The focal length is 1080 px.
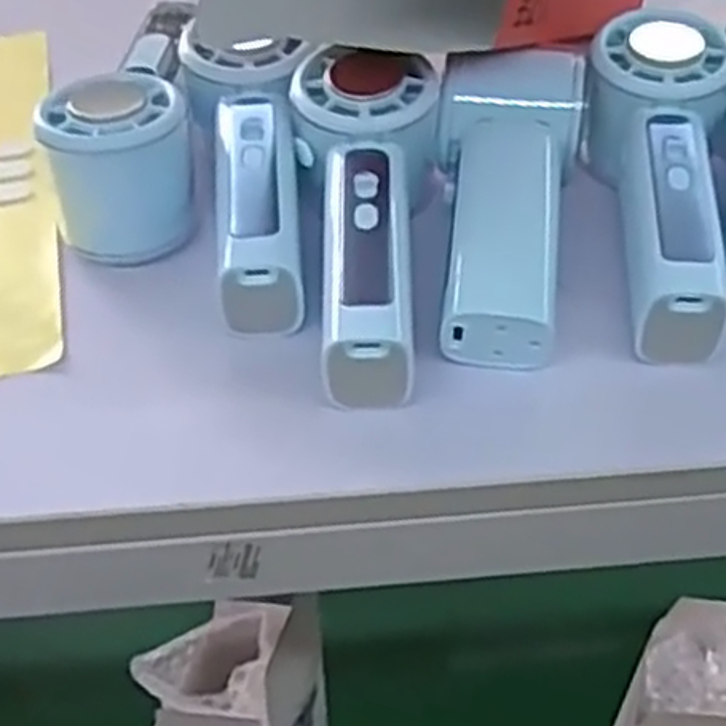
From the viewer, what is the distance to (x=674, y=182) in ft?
1.293

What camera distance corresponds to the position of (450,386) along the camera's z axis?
38.9 centimetres

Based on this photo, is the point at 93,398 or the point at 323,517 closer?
the point at 323,517

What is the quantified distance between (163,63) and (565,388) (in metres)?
0.223

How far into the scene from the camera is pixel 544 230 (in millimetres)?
404

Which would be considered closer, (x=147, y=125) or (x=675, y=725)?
(x=147, y=125)

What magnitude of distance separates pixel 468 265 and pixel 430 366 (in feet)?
0.128

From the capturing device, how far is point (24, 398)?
1.312 ft

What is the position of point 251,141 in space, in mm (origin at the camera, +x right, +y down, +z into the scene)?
(-44, -87, 420)

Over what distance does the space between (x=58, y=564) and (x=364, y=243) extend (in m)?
0.163

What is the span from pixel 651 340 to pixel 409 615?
0.517 metres

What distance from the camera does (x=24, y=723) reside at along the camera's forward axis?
871mm

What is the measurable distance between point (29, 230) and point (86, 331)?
64 mm

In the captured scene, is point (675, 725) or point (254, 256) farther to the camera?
point (675, 725)

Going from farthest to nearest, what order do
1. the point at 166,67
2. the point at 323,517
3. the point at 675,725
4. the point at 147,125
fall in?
the point at 675,725 > the point at 166,67 > the point at 147,125 > the point at 323,517

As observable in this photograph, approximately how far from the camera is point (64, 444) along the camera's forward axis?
404 mm

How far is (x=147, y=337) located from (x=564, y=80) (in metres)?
0.198

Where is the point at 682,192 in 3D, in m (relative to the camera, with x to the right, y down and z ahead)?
(0.117, -0.063, 0.392)

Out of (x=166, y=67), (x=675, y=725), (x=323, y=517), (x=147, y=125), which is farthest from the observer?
(x=675, y=725)

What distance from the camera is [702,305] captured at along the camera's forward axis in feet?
1.205

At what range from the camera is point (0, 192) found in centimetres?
47.5

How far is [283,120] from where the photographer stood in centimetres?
43.0

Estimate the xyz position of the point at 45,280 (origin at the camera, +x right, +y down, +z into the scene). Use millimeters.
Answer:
(-125, -33, 427)
